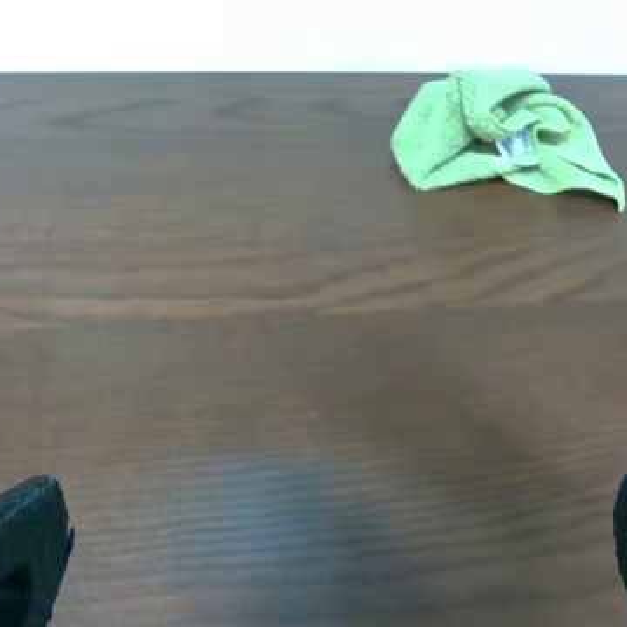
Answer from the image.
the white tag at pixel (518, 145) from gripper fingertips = 14.9 in
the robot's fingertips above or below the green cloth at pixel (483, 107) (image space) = below
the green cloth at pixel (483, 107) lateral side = right
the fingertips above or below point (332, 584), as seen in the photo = above
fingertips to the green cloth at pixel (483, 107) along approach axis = 13.5 in
